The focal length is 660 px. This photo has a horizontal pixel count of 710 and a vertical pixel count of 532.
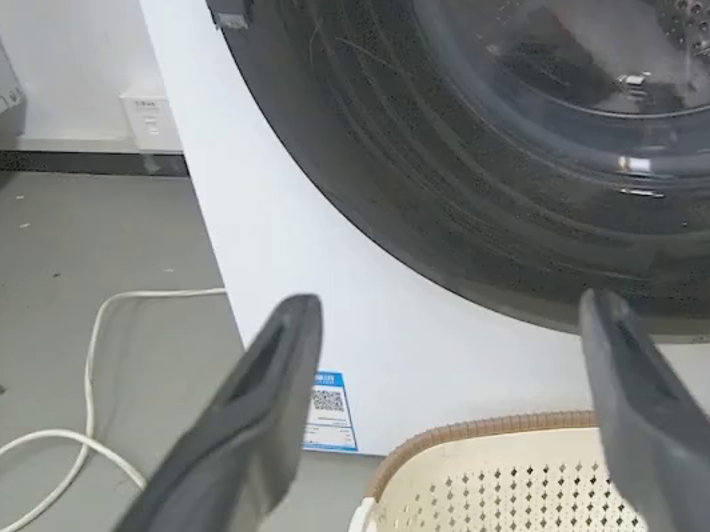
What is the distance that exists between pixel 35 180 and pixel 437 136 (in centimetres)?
106.6

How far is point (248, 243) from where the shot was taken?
48.6 centimetres

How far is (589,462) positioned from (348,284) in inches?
9.03

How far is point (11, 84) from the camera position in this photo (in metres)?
1.14

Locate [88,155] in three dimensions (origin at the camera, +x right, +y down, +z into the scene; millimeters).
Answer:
(-455, -191, 1206)

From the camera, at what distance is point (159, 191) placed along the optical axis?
1150mm

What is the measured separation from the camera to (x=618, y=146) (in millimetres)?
398

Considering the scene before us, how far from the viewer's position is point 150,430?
0.73m

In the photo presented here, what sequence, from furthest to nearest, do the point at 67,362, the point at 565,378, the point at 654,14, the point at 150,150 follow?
the point at 150,150
the point at 67,362
the point at 565,378
the point at 654,14

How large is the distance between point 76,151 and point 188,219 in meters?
0.30

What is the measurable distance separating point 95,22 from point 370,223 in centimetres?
82.6

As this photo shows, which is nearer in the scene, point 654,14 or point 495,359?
point 654,14

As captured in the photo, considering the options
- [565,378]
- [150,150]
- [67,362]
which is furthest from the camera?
[150,150]

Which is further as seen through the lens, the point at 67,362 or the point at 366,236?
the point at 67,362

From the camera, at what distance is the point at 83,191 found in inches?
46.99

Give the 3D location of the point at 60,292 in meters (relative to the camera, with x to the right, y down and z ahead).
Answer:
(-0.400, 0.038, 0.962)

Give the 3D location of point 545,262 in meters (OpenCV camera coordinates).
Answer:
(0.116, -0.002, 0.388)

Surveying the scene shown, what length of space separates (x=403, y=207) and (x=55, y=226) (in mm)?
872

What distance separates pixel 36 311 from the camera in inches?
36.80

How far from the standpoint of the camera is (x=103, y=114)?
1148mm

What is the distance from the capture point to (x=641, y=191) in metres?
0.37

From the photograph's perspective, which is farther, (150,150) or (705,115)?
(150,150)

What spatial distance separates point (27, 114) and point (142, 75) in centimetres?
24.9
